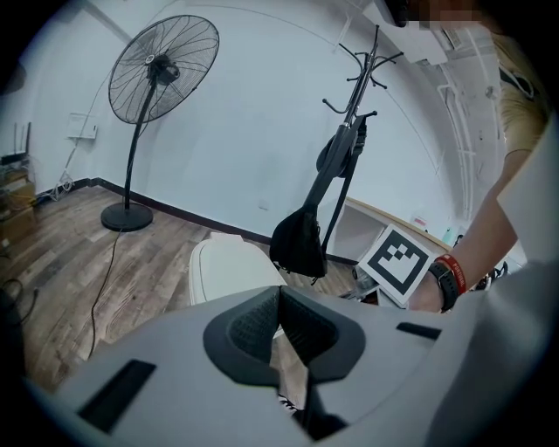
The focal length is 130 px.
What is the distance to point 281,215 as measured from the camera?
4.046ft

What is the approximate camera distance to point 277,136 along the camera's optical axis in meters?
0.97

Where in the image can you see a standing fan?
(162, 70)

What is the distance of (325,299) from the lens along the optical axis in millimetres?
82

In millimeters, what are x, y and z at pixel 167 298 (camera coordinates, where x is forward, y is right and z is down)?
(451, -514, 357)

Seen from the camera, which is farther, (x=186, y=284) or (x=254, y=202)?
(x=254, y=202)

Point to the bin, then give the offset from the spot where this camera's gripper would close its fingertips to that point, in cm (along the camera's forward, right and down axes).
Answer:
[230, 270], offset (17.4, -11.9, 6.0)

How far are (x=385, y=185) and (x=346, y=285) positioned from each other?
4.289ft

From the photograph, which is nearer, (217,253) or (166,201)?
(217,253)

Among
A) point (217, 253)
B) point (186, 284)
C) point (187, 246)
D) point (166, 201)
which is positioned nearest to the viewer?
point (217, 253)

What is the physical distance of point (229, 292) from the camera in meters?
0.23

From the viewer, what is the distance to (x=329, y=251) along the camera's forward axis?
1.56m

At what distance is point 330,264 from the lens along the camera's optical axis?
1.51 meters

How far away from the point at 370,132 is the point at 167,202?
6.965 ft

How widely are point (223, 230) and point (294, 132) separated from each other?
3.507 ft

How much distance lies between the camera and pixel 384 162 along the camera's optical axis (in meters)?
1.25

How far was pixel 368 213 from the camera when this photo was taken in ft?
3.16

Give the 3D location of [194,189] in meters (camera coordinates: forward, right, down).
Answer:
(0.987, -0.707, -0.263)

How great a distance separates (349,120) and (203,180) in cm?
107.7
